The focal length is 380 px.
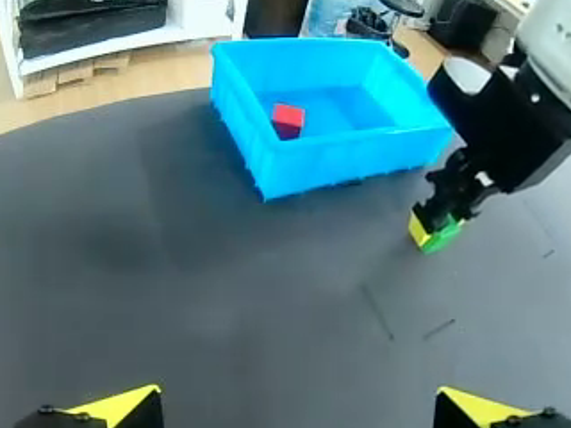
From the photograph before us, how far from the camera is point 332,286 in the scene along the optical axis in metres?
0.295

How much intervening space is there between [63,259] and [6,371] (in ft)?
0.332

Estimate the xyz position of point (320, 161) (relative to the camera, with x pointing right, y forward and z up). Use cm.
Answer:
(2.9, 31.6, 4.5)

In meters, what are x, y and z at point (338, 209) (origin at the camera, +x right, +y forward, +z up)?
(0.048, 0.344, 0.004)

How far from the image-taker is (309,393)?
23.9cm

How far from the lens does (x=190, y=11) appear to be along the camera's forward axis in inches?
60.84

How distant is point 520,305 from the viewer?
0.322m

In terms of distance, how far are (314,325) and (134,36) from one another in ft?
5.652

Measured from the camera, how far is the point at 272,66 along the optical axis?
1.307 ft

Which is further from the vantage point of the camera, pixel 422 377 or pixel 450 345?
pixel 450 345

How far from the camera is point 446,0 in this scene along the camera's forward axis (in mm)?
2293

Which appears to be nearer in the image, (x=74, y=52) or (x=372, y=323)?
(x=372, y=323)

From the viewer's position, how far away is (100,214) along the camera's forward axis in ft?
0.961

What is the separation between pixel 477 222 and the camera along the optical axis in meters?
0.379

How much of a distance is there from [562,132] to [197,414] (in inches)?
11.42

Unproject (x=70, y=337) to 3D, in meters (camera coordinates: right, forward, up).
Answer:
(-0.155, 0.227, -0.084)

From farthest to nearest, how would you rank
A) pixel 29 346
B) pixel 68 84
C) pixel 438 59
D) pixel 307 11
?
pixel 438 59 > pixel 307 11 > pixel 68 84 > pixel 29 346

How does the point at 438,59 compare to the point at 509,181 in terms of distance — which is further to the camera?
the point at 438,59

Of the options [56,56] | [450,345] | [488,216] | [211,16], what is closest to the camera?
[450,345]

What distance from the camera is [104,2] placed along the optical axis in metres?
1.385

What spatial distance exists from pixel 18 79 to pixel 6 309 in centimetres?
164.6

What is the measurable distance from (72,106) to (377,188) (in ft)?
4.904

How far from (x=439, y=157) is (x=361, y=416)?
0.319m
